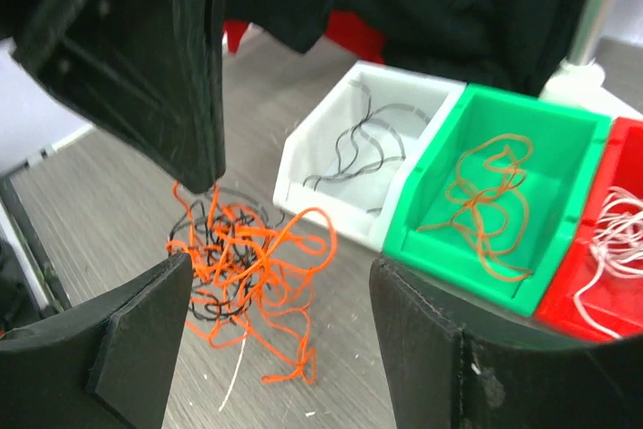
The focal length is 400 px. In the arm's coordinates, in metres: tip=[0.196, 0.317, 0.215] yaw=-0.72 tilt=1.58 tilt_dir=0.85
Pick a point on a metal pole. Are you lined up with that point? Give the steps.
Metal pole: pixel (592, 30)
Going straight down, the gripper lands at: (328, 407)
Error right in the image ≈ 0.284 m
Error up in the image ≈ 0.295 m
Image right, in the arm's axes = (cos(yaw), sin(yaw)) = (cos(-0.72), sin(-0.72)) = (0.752, -0.659)
Image up, in the arm's axes = (-sin(yaw), cos(yaw)) = (0.659, 0.752)
Move = error right × image right + error up × image up = 0.284 × (0.752, -0.659) + 0.295 × (0.659, 0.752) = (0.408, 0.035) m
New position = tip + move = (0.196, 0.317) + (0.408, 0.035) = (0.604, 0.352) m
Distance to move = √(0.408² + 0.035²) = 0.409 m
Lined up (within 0.02 m)? 0.409 ≥ 0.02, so no
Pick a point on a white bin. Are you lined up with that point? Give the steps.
White bin: pixel (428, 100)
Going straight down, the gripper lands at: (328, 407)
Error right in the image ≈ 0.129 m
Error up in the image ≈ 0.270 m
Image right, in the arm's axes = (cos(yaw), sin(yaw)) = (cos(-0.72), sin(-0.72)) = (0.752, -0.659)
Image up, in the arm's axes = (-sin(yaw), cos(yaw)) = (0.659, 0.752)
Move = error right × image right + error up × image up = 0.129 × (0.752, -0.659) + 0.270 × (0.659, 0.752) = (0.275, 0.118) m
New position = tip + move = (0.196, 0.317) + (0.275, 0.118) = (0.471, 0.435) m
Distance to move = √(0.275² + 0.118²) = 0.299 m
Lined up (within 0.02 m)? 0.299 ≥ 0.02, so no
